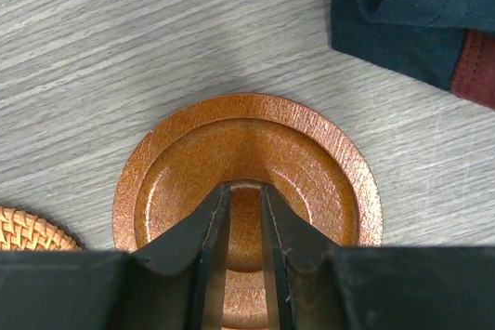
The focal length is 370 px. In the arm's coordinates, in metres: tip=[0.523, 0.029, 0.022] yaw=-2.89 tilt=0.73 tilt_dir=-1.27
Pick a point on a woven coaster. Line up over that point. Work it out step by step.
Woven coaster: at (4, 230)
Spot straight below the gripper: (244, 191)
Gap right in the picture ~ -0.106 m
Gap up in the picture ~ -0.019 m
Picture right, in the arm's axes = (cos(yaw), sin(yaw)) = (cos(-2.89), sin(-2.89)) = (-0.969, -0.249)
Picture up, in the arm's axes = (-sin(yaw), cos(yaw)) = (0.249, -0.969)
Move = gap right * picture right + gap up * picture up = -0.106 * (-0.969, -0.249) + (-0.019) * (0.249, -0.969) = (0.098, 0.045) m
Target = tip + move = (0.523, 0.029) + (0.098, 0.045) = (0.621, 0.074) m
Length of the move = sqrt(0.098**2 + 0.045**2) = 0.108 m
Lined up already (within 0.02 m)? 0.108 >= 0.02, so no
